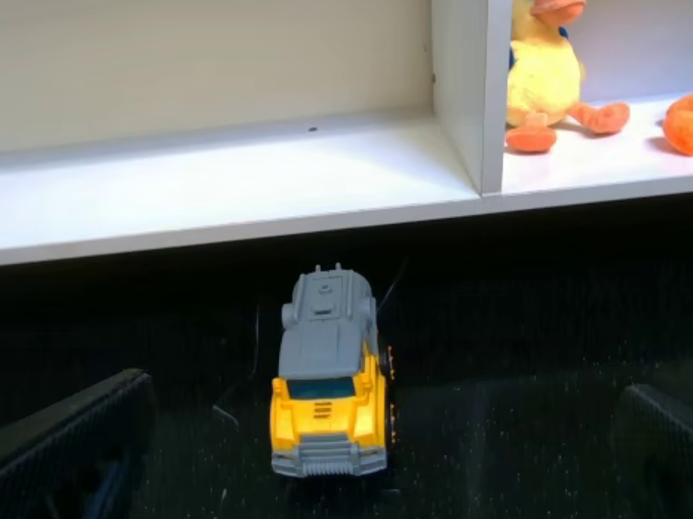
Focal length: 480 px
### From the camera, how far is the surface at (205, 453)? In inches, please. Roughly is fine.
About 11 inches from the camera.

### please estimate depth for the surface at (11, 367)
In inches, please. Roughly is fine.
14 inches or so.

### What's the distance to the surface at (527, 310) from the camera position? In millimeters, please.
Its depth is about 340 millimeters.

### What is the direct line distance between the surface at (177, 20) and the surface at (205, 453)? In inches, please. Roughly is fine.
It's about 13 inches.

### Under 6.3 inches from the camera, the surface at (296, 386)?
no

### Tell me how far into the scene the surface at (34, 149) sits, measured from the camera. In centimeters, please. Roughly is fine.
It's 47 centimeters away.

